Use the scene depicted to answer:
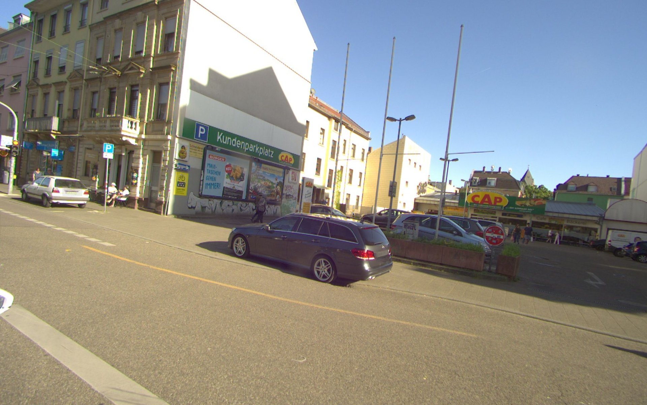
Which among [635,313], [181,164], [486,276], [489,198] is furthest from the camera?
[489,198]

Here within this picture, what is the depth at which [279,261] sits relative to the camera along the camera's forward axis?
8743 mm

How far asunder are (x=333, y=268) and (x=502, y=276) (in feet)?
18.7

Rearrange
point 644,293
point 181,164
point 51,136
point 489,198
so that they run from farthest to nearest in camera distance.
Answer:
point 489,198, point 51,136, point 181,164, point 644,293

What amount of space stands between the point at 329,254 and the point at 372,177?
43392 mm

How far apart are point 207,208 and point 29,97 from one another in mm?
20732

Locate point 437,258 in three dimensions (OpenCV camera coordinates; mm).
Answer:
(3677, 1478, 10847)

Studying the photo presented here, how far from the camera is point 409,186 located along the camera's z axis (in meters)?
51.2

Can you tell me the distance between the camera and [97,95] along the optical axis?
862 inches

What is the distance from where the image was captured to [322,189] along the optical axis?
40.8 metres

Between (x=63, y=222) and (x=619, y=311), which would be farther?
(x=63, y=222)

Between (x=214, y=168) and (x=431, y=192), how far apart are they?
165ft

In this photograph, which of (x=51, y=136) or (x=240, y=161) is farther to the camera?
(x=51, y=136)

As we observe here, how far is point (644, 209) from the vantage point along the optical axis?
41099 millimetres

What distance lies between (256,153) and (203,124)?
4.62 metres

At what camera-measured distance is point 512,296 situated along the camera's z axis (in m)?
8.47

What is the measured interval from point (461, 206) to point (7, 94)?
54087 mm

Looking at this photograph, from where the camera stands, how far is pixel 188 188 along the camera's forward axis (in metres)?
18.6

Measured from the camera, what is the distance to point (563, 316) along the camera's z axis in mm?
7242

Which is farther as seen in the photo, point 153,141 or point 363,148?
point 363,148

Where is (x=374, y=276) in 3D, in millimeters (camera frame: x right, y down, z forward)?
(1156, 1444, 7702)

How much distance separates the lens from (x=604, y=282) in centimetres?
1246

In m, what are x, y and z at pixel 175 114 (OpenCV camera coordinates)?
(-8.00, -4.99, 17.75)
